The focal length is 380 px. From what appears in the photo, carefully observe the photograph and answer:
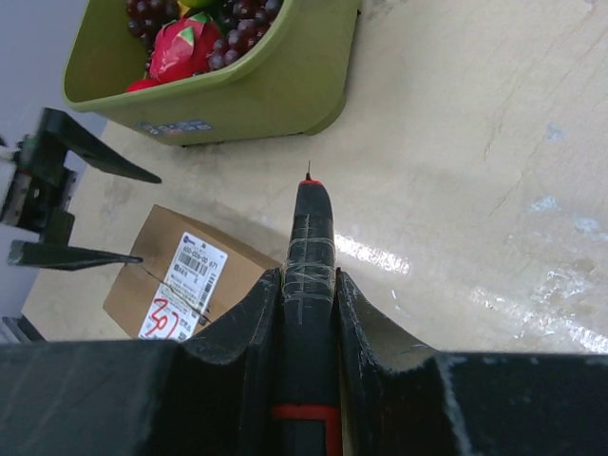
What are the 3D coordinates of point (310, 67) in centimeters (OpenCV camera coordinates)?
(-0.1, -17.1, 38.4)

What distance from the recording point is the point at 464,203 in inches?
14.64

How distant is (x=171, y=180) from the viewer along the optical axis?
60.4cm

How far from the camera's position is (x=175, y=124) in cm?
48.6

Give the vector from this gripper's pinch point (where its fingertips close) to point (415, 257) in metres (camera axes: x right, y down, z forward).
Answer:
(0.108, 0.007, 0.232)

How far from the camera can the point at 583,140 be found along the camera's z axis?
0.334 meters

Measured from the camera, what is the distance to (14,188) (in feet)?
1.024

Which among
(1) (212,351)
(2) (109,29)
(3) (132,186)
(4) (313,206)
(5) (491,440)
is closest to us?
(5) (491,440)

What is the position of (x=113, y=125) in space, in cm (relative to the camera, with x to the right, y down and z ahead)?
(-39.5, -21.5, 73.8)

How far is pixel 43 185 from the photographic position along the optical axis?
1.134 ft

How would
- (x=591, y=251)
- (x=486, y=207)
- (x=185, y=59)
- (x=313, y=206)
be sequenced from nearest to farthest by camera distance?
(x=313, y=206), (x=591, y=251), (x=486, y=207), (x=185, y=59)

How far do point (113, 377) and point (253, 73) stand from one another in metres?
0.358

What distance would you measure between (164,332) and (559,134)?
1.437ft

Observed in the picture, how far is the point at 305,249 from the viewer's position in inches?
5.31

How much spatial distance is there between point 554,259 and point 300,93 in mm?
293

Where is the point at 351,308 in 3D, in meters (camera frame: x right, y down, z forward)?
(0.011, 0.021, 0.103)

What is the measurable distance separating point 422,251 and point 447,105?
0.164 m

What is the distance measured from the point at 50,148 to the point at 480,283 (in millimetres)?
412

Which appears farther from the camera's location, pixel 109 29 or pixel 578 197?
pixel 109 29

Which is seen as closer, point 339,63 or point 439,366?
point 439,366

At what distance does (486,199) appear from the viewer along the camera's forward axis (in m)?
0.362

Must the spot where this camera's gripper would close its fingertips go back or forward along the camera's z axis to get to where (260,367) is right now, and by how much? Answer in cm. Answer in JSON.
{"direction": "back", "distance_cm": 6.7}

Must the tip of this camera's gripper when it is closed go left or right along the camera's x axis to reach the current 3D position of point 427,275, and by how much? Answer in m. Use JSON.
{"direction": "right", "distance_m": 0.117}

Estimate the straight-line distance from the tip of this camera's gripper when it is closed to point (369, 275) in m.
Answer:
0.261

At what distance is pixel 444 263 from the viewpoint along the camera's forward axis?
1.204 ft

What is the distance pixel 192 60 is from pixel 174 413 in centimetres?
54.6
